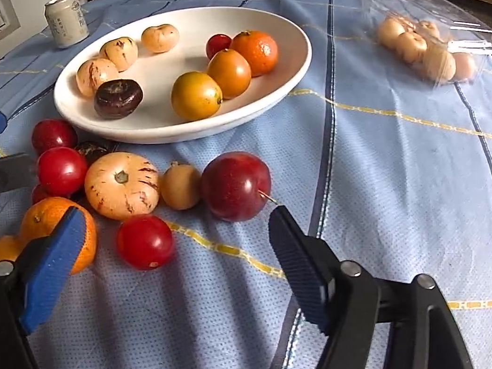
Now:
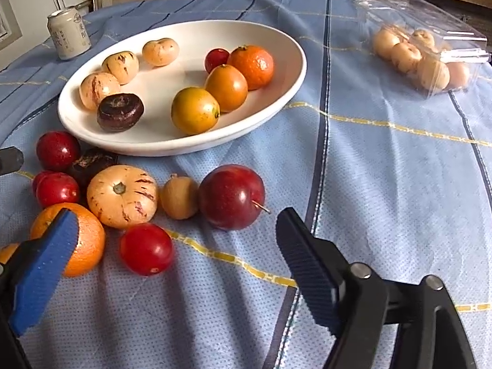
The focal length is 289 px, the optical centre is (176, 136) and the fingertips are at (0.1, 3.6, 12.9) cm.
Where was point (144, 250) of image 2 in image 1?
[143, 244]
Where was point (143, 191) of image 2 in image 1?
[147, 180]
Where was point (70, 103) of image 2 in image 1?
[66, 89]
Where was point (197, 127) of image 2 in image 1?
[199, 113]
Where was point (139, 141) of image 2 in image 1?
[138, 127]
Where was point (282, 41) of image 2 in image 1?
[286, 28]
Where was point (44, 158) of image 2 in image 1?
[39, 146]
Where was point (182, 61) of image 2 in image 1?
[182, 47]
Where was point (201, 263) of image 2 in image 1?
[203, 257]
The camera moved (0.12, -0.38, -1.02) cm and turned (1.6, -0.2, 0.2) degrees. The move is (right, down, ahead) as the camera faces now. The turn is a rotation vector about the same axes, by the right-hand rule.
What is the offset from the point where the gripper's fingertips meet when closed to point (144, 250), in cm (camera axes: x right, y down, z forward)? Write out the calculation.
Same point in image 1: (143, 244)
Lens distortion: small
Corrected for the turn = (143, 244) rotated by (-1.6, 0.2, -0.2) degrees = (144, 253)
Disparity in y = 253 - 250 = 3 px, too small to triangulate
Depth by eye ~ 14.7 cm
Right of the camera ~ -1.7 cm
Down from the camera ~ 6.2 cm
Offset = (right, down, depth) - fingertips = (-1.7, 6.2, 14.7) - (0.1, 3.6, 12.9) = (-1.8, 2.6, 1.8) cm
Between the fingers? no
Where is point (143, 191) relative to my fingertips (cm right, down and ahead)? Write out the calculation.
Same point in image 1: (147, 180)
Lens distortion: small
Corrected for the turn = (147, 180) rotated by (-1.6, 0.2, -0.2) degrees = (148, 188)
Disparity in x = 148 - 143 = 5 px, too small to triangulate
Depth by eye ~ 17.6 cm
Right of the camera = (x - centre x) * depth / focal length = (143 - 176) * 17.6 / 289 = -2.0 cm
Down from the camera = (y - centre y) * depth / focal length = (191 - 136) * 17.6 / 289 = 3.3 cm
Offset = (right, down, depth) - fingertips = (-2.0, 3.3, 17.6) - (0.1, 3.6, 12.9) = (-2.1, -0.3, 4.7) cm
Between the fingers? no
